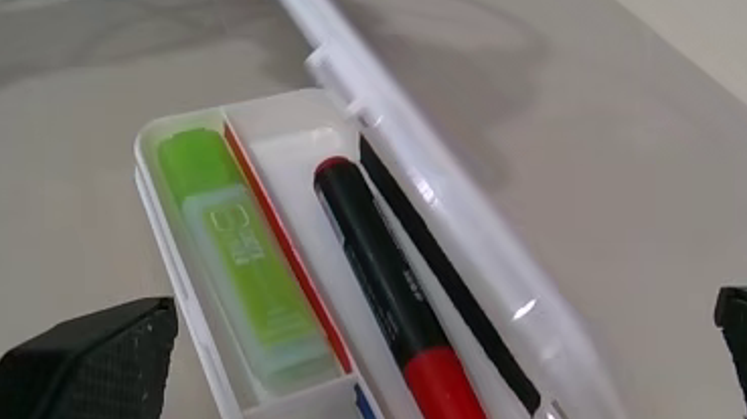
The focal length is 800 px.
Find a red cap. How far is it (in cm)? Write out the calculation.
Location: (440, 383)
Edge pixels: (425, 417), (472, 393)
Apparent size = √((472 - 425)² + (417 - 393)²) = 53 px
Real size ≈ 1.6 cm
Depth = focal length · real size / apparent size = 800 · 1.6 / 53 = 24.2 cm
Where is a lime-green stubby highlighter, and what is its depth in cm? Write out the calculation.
Location: (278, 330)
Edge pixels: (206, 278), (277, 243)
Apparent size = √((277 - 206)² + (278 - 243)²) = 79 px
Real size ≈ 2.7 cm
Depth = focal length · real size / apparent size = 800 · 2.7 / 79 = 27.3 cm
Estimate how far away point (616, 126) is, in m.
0.363
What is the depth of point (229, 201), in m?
0.284
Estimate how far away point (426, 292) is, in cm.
27.4
